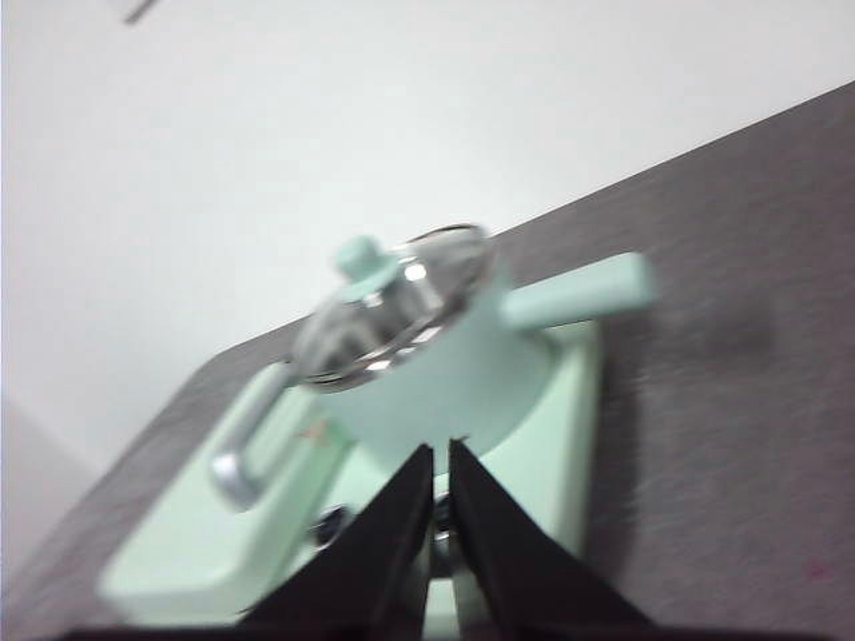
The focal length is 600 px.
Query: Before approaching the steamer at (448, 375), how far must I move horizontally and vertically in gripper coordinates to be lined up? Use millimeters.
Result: 5 mm right and 79 mm down
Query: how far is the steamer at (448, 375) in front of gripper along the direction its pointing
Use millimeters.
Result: ~198 mm
